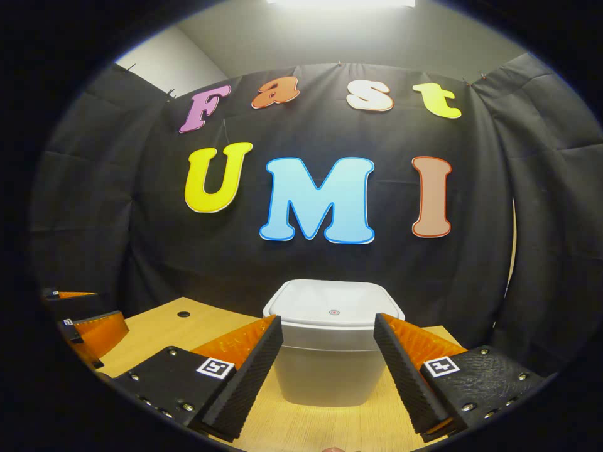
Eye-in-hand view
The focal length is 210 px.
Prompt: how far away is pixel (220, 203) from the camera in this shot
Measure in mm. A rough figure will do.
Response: 675mm.

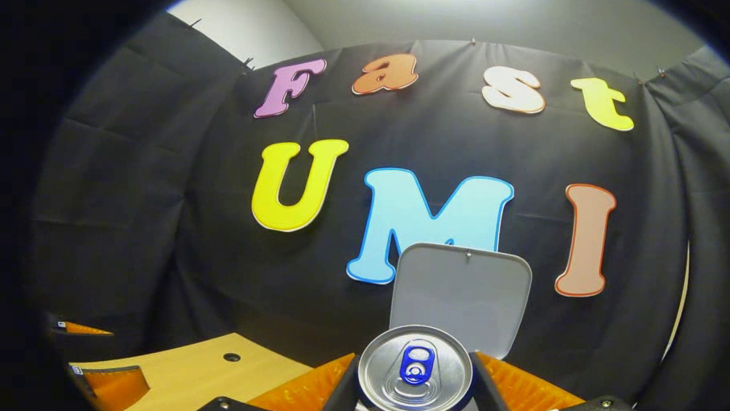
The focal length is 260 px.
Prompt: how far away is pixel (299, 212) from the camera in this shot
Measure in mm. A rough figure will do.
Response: 673mm.

